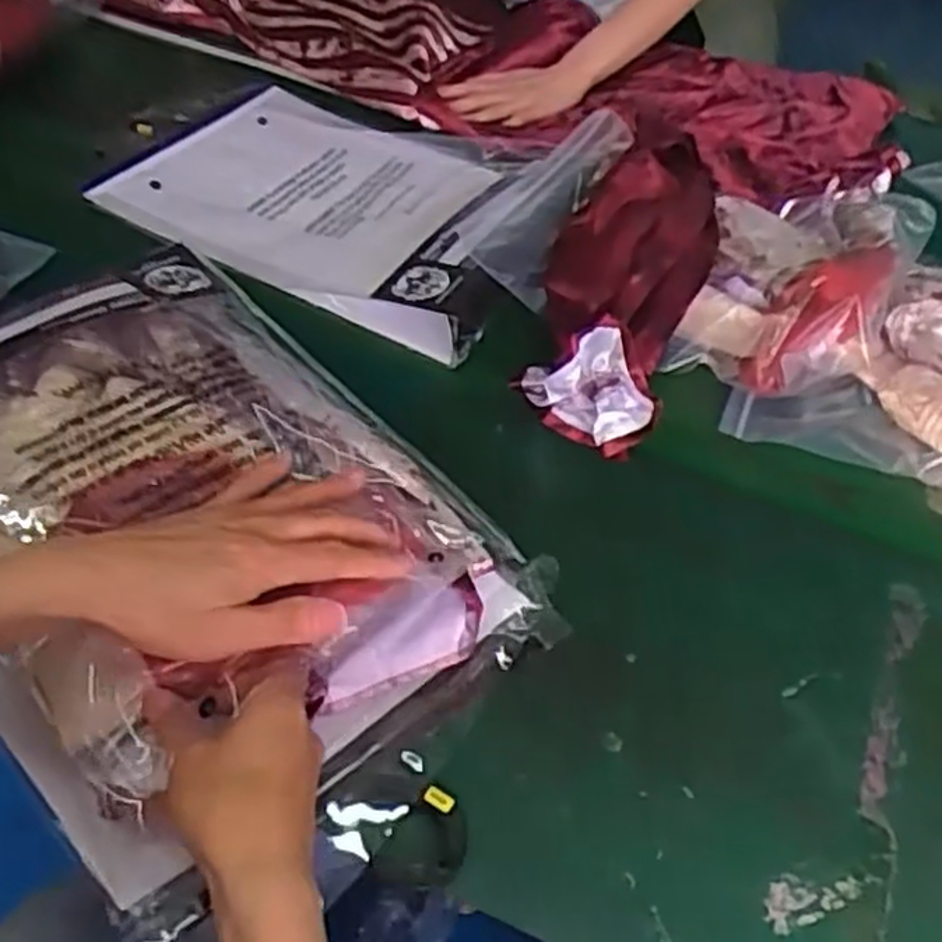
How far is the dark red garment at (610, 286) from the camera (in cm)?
79.7
